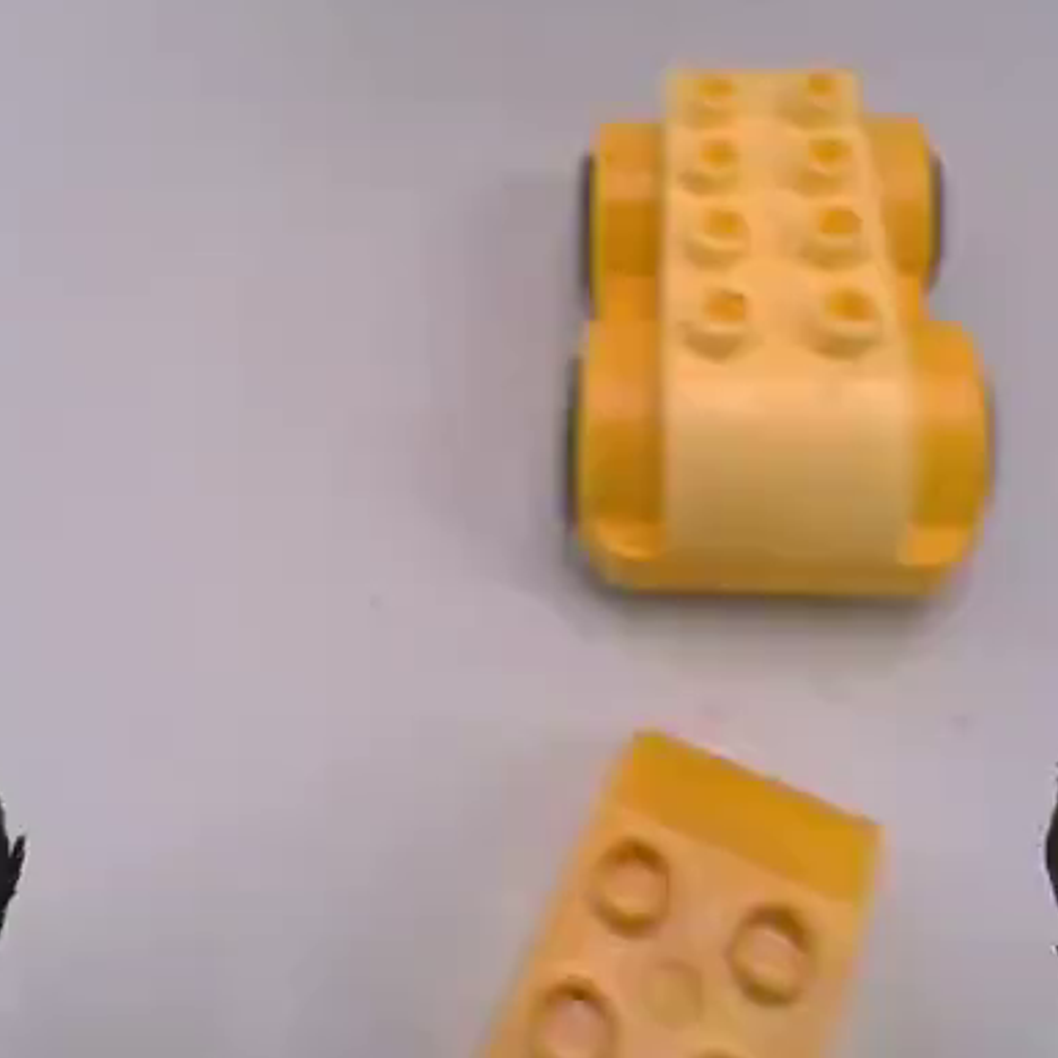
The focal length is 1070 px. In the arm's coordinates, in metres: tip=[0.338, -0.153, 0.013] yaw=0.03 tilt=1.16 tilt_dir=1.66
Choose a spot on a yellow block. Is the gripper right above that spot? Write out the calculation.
Yellow block: at (779, 415)
Spot straight below the gripper: (571, 910)
Gap right in the image ≈ 0.031 m
Gap up in the image ≈ 0.054 m
Image right, in the arm's axes = (cos(yaw), sin(yaw)) = (cos(0.03), sin(0.03)) = (1.000, 0.030)
Image up, in the arm's axes = (-sin(yaw), cos(yaw)) = (-0.030, 1.000)
Move = gap right × image right + gap up × image up = 0.031 × (1.000, 0.030) + 0.054 × (-0.030, 1.000) = (0.029, 0.055) m
Target = tip + move = (0.338, -0.153) + (0.029, 0.055) = (0.367, -0.098) m
Length of the move = √(0.029² + 0.055²) = 0.062 m
Lined up (within 0.02 m)? 0.062 ≥ 0.02, so no
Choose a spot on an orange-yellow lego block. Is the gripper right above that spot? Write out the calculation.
Orange-yellow lego block: at (700, 941)
Spot straight below the gripper: (571, 910)
Gap right in the image ≈ 0.014 m
Gap up in the image ≈ -0.003 m
Image right, in the arm's axes = (cos(yaw), sin(yaw)) = (cos(0.03), sin(0.03)) = (1.000, 0.030)
Image up, in the arm's axes = (-sin(yaw), cos(yaw)) = (-0.030, 1.000)
Move = gap right × image right + gap up × image up = 0.014 × (1.000, 0.030) + (-0.003) × (-0.030, 1.000) = (0.014, -0.003) m
Target = tip + move = (0.338, -0.153) + (0.014, -0.003) = (0.352, -0.156) m
Length of the move = √(0.014² + (-0.003)²) = 0.014 m
Lined up (within 0.02 m)? 0.014 < 0.02, so yes
